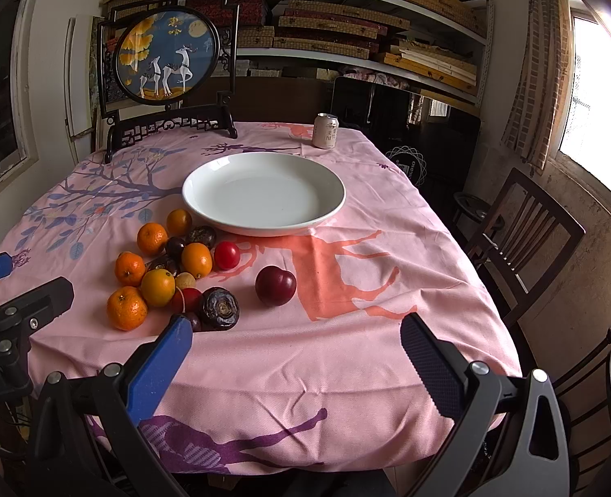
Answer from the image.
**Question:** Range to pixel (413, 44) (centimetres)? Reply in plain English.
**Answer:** That's 104.7 cm.

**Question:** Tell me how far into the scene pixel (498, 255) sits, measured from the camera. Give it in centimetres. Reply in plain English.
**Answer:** The depth is 66.1 cm.

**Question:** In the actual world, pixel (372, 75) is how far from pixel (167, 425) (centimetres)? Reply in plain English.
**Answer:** That's roughly 160.4 cm.

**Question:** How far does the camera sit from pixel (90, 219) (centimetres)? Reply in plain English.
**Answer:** Estimated at 30.6 cm.

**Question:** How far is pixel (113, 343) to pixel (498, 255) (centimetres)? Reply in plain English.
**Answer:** Around 95.8 cm, point to point.

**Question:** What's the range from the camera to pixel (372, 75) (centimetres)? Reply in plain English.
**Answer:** 116.0 cm from the camera.

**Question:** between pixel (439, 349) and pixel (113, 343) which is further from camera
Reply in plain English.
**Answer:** pixel (113, 343)

